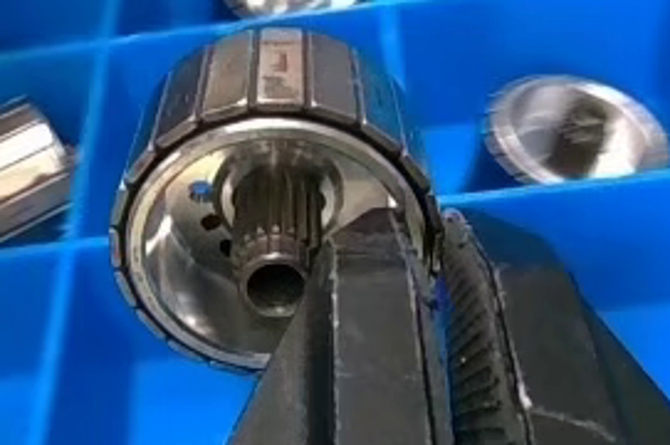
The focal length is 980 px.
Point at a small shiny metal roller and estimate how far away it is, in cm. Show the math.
Pixel: (555, 127)
Edge pixels: (485, 129), (663, 129)
Size in pixels = 663 - 485 = 178 px
Real size ≈ 3.1 cm
Depth = focal length * real size / size in pixels = 980 * 3.1 / 178 = 17.1 cm
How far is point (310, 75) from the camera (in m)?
0.111
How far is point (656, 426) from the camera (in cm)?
6.7
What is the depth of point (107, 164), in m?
0.176
